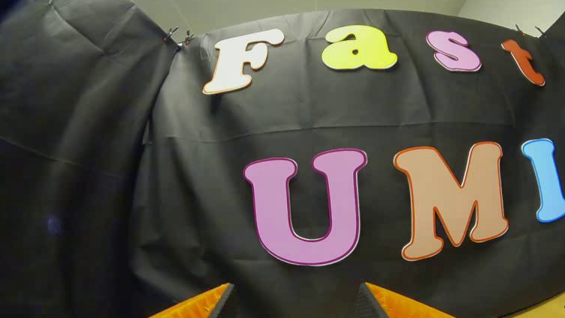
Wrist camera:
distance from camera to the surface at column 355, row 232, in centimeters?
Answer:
About 48.9cm.
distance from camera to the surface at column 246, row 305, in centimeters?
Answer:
About 55.0cm.
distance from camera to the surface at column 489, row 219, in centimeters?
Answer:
About 40.8cm.
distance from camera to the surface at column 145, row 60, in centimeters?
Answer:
About 71.7cm.
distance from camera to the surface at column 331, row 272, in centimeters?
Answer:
About 49.2cm.
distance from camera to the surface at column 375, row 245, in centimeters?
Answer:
About 47.4cm.
